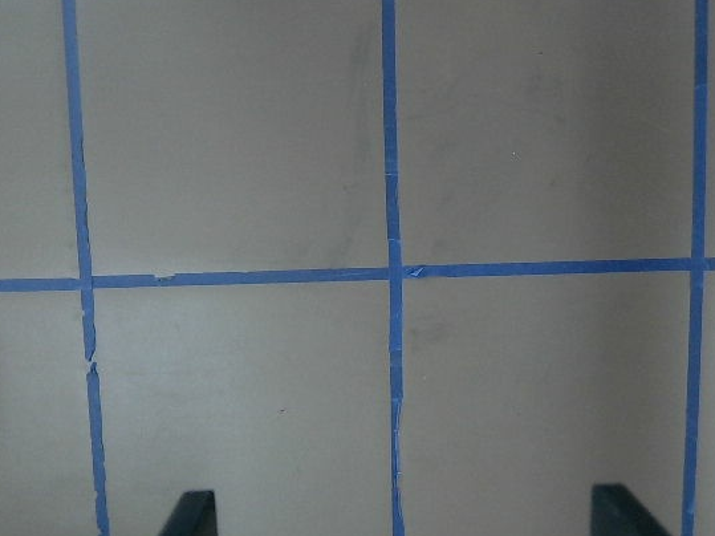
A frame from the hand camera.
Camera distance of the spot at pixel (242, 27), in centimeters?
About 46.4 cm
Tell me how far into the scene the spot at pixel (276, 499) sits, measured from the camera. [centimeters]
About 49.9 cm
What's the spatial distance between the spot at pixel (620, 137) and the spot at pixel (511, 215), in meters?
About 0.101 m
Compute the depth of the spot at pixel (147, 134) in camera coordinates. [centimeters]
About 47.1 cm
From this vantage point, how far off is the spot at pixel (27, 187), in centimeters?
About 47.4 cm
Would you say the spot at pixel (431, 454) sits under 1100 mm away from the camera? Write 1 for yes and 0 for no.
1
